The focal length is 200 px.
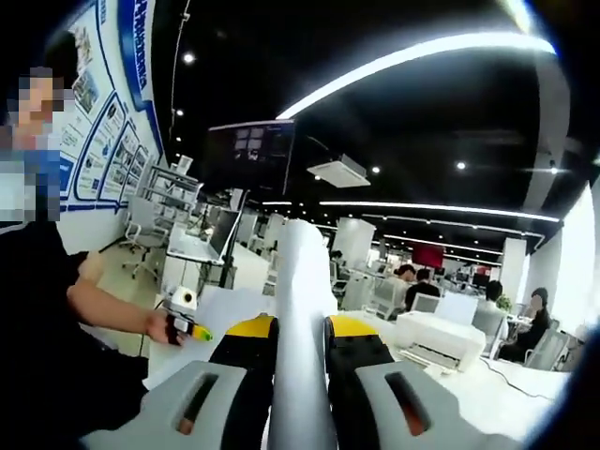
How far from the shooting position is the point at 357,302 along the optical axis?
3.325 m

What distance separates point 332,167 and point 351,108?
1.214m

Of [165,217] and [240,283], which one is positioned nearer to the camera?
[240,283]

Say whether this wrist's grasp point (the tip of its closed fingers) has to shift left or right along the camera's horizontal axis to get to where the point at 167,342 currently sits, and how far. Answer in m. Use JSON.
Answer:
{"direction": "left", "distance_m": 0.321}

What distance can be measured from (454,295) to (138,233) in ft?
10.102

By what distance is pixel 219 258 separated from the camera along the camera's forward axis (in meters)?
0.811

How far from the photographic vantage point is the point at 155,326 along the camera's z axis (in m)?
0.319

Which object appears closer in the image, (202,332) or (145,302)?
(202,332)

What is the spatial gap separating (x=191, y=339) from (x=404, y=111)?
274.1cm

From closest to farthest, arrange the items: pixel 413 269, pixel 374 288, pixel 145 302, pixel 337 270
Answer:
pixel 145 302, pixel 413 269, pixel 374 288, pixel 337 270

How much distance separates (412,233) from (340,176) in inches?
142.35

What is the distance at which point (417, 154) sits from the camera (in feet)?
8.248

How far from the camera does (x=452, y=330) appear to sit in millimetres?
525

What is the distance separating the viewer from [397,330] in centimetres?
67.9

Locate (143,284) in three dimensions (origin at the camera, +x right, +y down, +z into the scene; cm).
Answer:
(-190.9, 69.1, 178.3)

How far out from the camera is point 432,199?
3.511 metres

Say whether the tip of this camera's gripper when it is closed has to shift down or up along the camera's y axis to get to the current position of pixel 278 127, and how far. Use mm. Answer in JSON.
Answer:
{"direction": "up", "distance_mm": 509}

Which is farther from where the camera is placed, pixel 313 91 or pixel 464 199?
pixel 464 199

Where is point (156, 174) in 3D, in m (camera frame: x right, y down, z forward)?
(-4.113, -1.518, 4.400)

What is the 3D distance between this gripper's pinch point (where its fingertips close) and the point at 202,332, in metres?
0.306

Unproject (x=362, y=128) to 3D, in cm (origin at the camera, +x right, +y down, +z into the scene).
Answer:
(89.4, -142.8, 249.6)

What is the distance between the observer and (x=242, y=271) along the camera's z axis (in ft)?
6.845

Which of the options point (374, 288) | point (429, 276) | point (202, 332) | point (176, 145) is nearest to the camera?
point (202, 332)

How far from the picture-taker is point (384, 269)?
3367mm

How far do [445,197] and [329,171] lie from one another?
8.199 feet

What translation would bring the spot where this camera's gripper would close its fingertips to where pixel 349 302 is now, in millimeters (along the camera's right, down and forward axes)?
(913, 1351, 3349)

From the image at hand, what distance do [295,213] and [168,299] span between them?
5.575 meters
